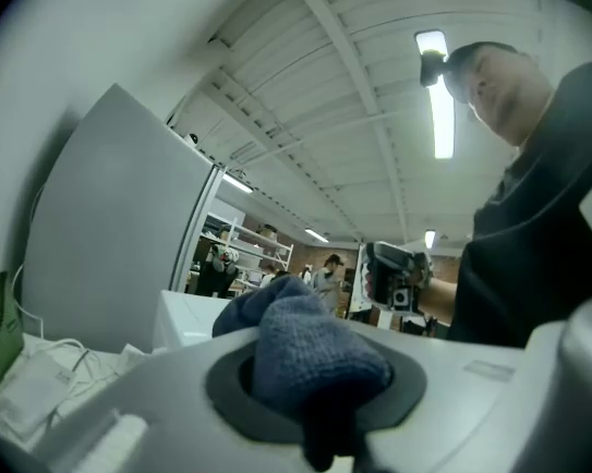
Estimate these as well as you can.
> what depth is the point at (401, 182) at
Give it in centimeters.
About 218.9 centimeters
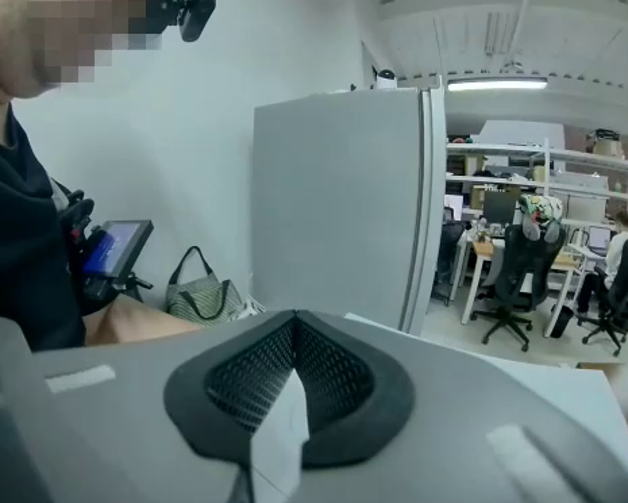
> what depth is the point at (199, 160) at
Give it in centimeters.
About 54.8 centimeters
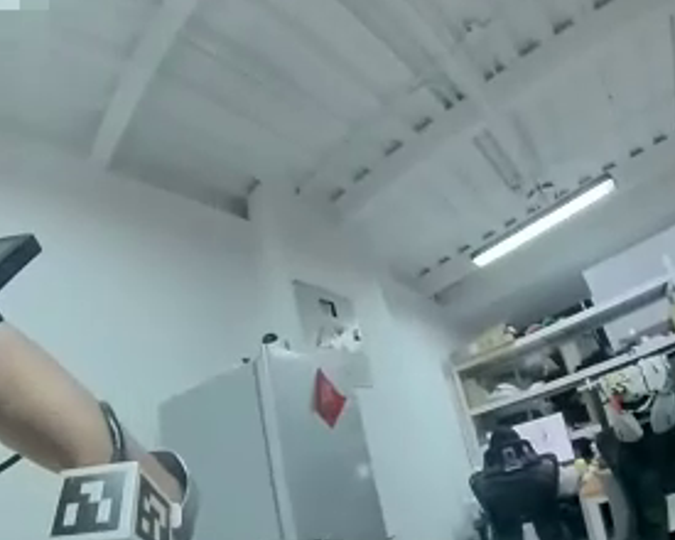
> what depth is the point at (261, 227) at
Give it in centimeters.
About 212.2 centimeters
